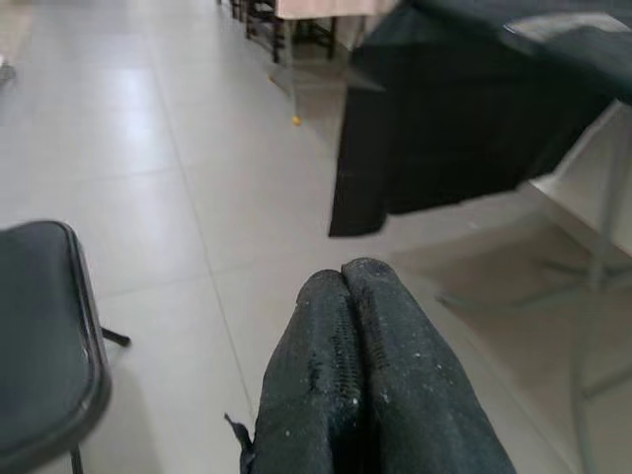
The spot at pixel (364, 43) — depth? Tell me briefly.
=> The estimated depth of the spot at pixel (364, 43) from the camera is 28.3 in.
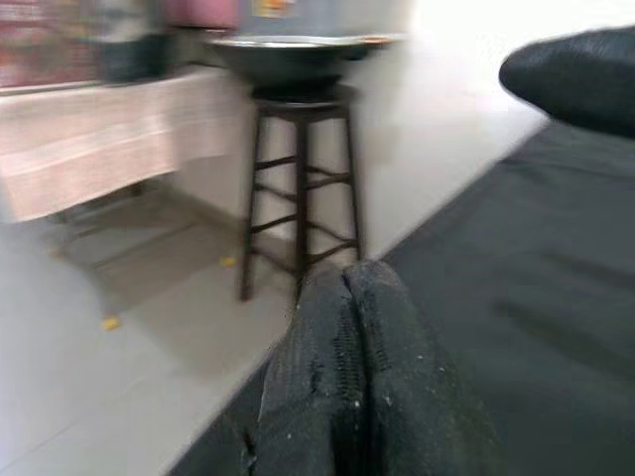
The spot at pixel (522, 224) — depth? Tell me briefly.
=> The estimated depth of the spot at pixel (522, 224) from the camera is 13.2 in.
